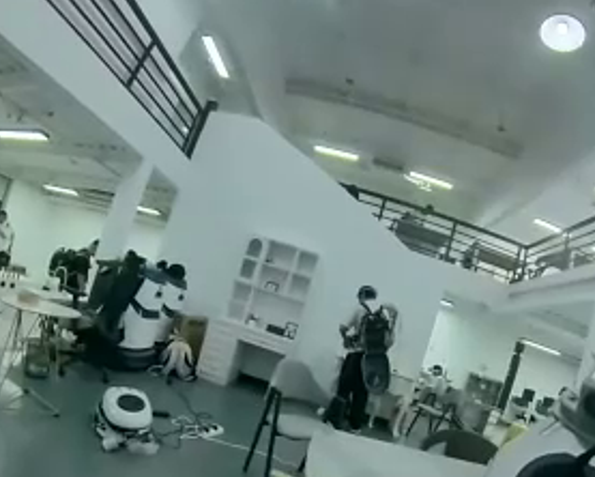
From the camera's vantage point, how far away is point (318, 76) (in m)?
6.750

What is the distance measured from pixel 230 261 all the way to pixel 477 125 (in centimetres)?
545.5

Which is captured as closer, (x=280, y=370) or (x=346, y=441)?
(x=346, y=441)

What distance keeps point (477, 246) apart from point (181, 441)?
5.581m

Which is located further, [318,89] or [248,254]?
[318,89]

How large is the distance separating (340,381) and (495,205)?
617.1 cm

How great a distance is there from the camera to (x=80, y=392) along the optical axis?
1.976 m

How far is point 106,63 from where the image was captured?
2883mm

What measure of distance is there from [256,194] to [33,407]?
3.398 meters

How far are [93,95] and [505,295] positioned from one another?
6.378 metres

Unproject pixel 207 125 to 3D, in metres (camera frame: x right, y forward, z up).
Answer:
(-1.311, 4.824, 1.689)

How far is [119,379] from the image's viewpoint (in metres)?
2.486

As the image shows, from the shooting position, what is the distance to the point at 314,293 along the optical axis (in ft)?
12.814

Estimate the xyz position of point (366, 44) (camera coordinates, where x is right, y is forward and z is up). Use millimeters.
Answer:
(1141, 5525, 3450)

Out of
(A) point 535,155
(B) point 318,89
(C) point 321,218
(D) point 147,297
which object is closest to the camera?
(D) point 147,297

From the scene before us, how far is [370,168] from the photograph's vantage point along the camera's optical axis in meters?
8.474

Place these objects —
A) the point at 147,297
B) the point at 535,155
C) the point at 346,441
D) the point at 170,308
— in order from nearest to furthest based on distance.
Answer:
the point at 346,441 < the point at 147,297 < the point at 170,308 < the point at 535,155

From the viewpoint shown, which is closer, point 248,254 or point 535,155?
point 248,254

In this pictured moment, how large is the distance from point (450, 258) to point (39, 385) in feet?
19.533

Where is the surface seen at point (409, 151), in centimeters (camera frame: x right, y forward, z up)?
(258.9, 761.8, 212.7)

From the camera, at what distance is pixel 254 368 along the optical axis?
3.737 m

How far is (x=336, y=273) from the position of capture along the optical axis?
13.060ft

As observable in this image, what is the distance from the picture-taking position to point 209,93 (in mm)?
6873
